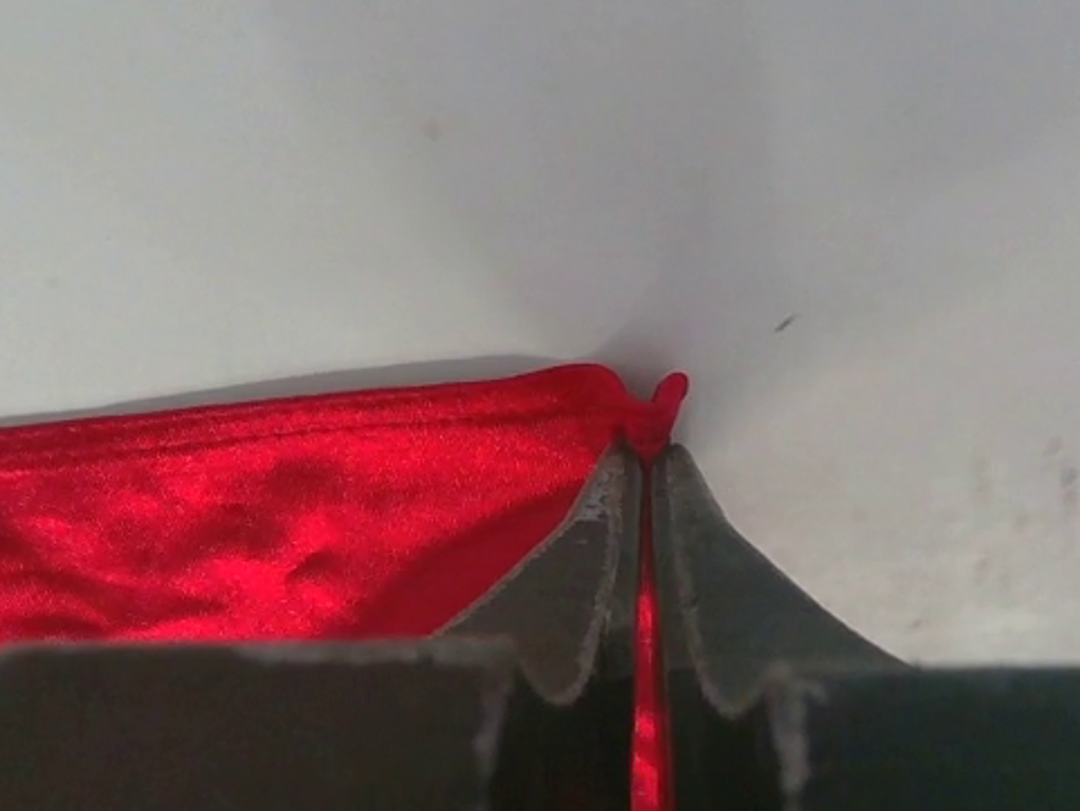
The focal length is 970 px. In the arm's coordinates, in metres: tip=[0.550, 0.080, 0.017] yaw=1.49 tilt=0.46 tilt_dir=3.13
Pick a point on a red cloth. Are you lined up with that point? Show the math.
Red cloth: at (315, 515)
Spot straight below the gripper: (647, 450)
Error right in the picture ≈ -0.052 m
Error up in the picture ≈ -0.011 m
Picture right, in the arm's axes = (cos(yaw), sin(yaw)) = (cos(1.49), sin(1.49)) = (0.081, 0.997)
Picture up, in the arm's axes = (-sin(yaw), cos(yaw)) = (-0.997, 0.081)
Move = error right · picture right + error up · picture up = -0.052 · (0.081, 0.997) + (-0.011) · (-0.997, 0.081) = (0.007, -0.053) m
New position = tip + move = (0.550, 0.080) + (0.007, -0.053) = (0.557, 0.027) m
Distance to move = √(0.007² + (-0.053)²) = 0.053 m
Lined up (within 0.02 m)? 0.053 ≥ 0.02, so no
